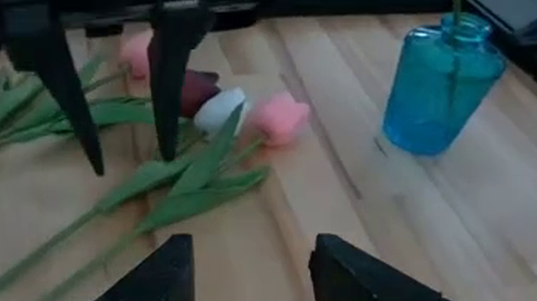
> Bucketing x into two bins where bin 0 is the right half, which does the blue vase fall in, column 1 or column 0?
Column 0.
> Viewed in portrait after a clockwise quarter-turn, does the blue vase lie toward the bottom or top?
Bottom.
